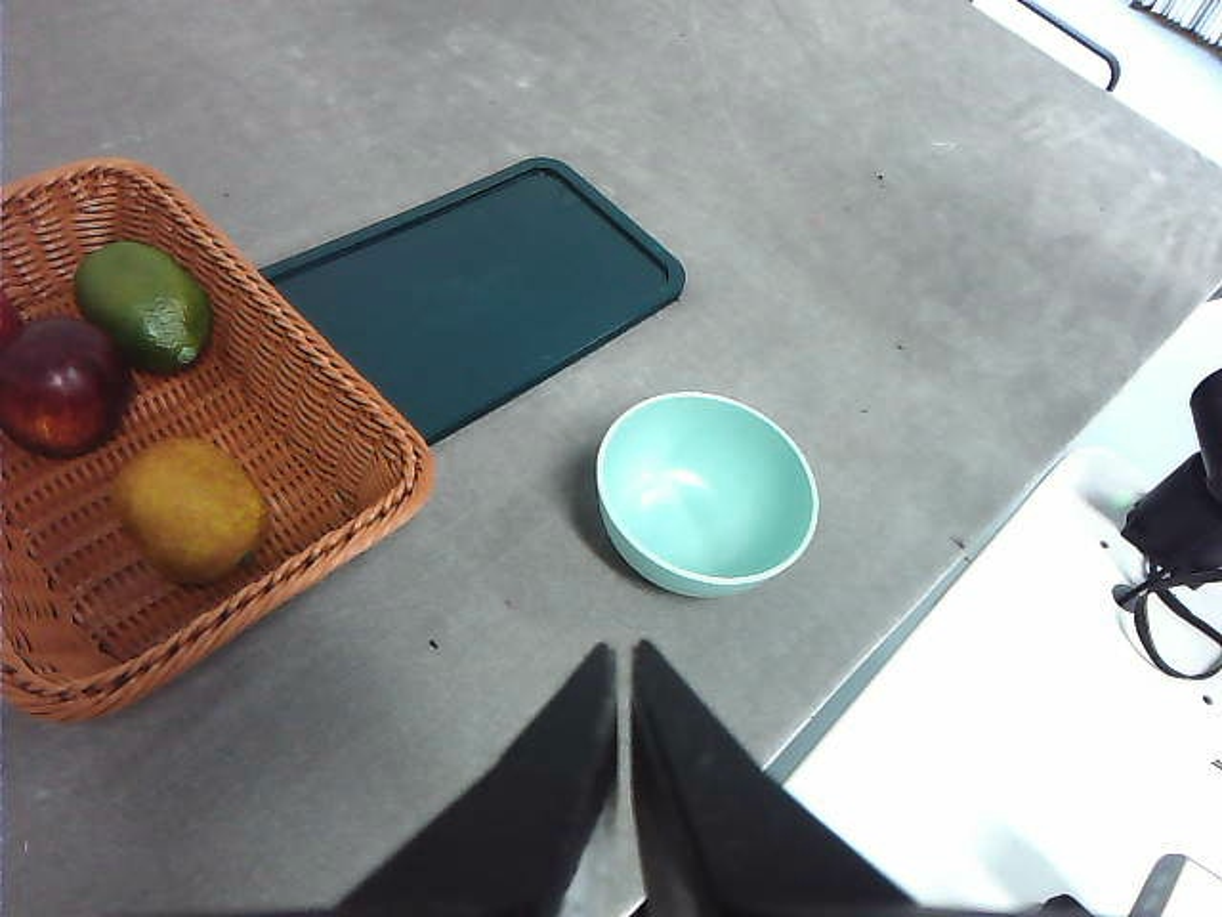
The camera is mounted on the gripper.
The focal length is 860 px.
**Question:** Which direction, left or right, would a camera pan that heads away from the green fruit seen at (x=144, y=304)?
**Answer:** Right.

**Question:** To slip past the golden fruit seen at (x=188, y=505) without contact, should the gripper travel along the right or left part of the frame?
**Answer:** Right.

